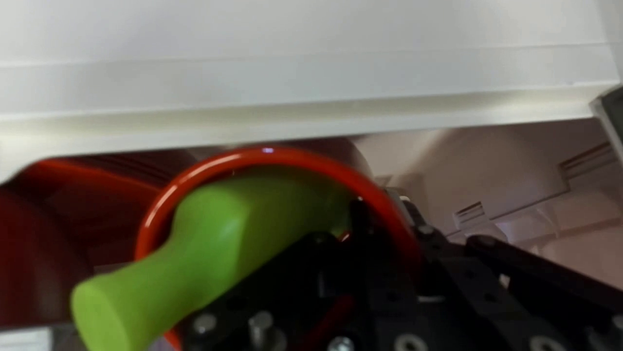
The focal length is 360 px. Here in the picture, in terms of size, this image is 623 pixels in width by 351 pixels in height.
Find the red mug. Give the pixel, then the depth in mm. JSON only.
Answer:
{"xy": [273, 155], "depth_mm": 113}

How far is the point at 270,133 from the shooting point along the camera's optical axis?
9.6cm

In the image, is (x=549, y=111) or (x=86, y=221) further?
(x=86, y=221)

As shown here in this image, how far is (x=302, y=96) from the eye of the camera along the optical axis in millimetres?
89

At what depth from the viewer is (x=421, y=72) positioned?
0.097 metres

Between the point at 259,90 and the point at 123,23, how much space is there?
0.039 metres

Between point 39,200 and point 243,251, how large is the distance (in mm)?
161

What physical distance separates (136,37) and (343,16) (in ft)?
0.180

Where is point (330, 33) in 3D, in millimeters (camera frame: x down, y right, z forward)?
(-39, 5, 97)

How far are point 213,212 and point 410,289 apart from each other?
0.060 metres

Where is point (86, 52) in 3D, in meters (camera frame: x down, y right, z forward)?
(-0.030, -0.054, 0.086)

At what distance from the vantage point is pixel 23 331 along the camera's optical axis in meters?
0.137

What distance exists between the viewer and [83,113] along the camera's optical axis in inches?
3.18

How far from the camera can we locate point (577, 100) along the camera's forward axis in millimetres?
111

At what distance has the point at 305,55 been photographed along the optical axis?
0.307 ft

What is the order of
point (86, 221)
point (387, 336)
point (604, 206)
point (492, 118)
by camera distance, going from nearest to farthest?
point (387, 336)
point (492, 118)
point (604, 206)
point (86, 221)

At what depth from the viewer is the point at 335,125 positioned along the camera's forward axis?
0.099 meters
